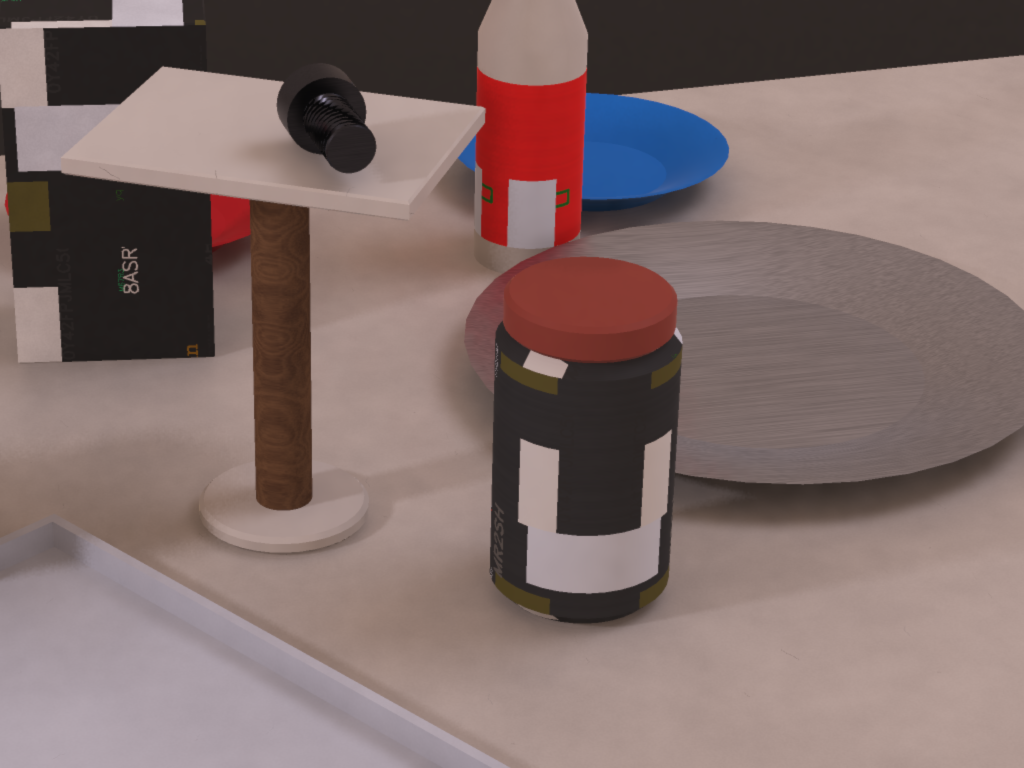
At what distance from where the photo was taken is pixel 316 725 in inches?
39.53

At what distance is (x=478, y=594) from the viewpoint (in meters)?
1.093

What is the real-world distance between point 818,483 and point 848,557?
0.202ft

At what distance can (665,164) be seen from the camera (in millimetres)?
1477

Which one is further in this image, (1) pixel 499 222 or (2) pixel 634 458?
(1) pixel 499 222

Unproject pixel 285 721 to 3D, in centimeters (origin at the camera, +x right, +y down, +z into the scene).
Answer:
(-8.3, 12.3, 100.6)

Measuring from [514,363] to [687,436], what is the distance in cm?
19.2

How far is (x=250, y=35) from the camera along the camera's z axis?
141.72 inches

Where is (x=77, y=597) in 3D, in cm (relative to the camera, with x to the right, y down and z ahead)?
(-17.0, 8.3, 107.8)

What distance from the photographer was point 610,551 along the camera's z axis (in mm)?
1055

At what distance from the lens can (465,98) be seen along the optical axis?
3419 millimetres

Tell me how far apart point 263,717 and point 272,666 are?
0.102 feet

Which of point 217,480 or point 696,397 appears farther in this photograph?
point 696,397

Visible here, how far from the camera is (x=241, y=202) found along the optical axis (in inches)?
55.35

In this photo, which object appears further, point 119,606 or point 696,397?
point 696,397

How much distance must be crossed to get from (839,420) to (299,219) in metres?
0.283

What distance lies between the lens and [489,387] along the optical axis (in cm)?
121.2

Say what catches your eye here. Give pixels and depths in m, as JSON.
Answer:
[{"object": "bolt", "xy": [327, 116], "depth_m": 1.020}]
